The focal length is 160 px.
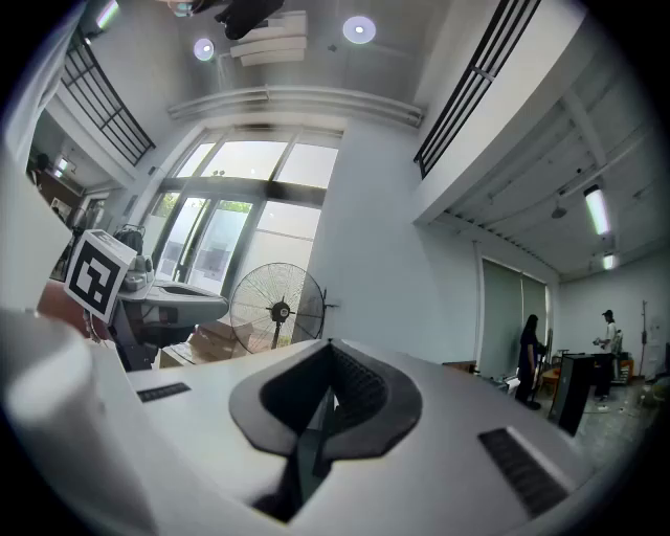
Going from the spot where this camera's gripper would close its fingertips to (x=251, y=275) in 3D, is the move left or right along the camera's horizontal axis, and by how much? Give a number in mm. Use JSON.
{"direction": "left", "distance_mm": 627}

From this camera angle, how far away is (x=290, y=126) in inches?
107.57

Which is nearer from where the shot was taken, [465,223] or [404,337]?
[404,337]

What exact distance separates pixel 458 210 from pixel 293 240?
2.279m

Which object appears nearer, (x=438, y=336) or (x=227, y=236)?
(x=438, y=336)

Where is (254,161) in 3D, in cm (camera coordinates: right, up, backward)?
(-140.0, 184.6, -237.8)

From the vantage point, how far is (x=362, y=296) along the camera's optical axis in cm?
159.6

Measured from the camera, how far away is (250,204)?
214.8 centimetres

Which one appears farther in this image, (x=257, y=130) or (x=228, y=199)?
(x=257, y=130)

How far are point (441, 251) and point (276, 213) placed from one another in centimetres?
232.9

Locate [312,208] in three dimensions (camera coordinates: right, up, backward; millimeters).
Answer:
(-300, 815, -2230)

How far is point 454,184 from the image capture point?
3.824 feet

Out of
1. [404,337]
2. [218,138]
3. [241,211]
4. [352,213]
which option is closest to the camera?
[404,337]

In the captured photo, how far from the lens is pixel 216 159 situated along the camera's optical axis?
7.852 feet

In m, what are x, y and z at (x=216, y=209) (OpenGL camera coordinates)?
(-1.837, 0.861, -2.087)

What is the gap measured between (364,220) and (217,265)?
2019mm

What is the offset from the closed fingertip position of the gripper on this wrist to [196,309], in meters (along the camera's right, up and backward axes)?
(-0.149, 0.002, -0.037)

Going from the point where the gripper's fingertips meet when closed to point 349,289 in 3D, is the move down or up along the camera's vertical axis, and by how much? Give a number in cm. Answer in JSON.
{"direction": "down", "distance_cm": 20.4}

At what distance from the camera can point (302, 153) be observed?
98.61 inches

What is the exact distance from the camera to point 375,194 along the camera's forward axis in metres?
1.952

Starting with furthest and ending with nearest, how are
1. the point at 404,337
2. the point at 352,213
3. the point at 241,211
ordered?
the point at 241,211 > the point at 352,213 > the point at 404,337

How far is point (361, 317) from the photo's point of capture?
5.052 feet

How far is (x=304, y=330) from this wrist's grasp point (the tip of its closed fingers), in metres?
1.478

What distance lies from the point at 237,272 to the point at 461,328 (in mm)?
2934

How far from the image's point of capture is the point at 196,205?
2.059 m

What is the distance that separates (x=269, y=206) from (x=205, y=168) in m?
1.872

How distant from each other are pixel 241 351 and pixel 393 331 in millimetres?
1511
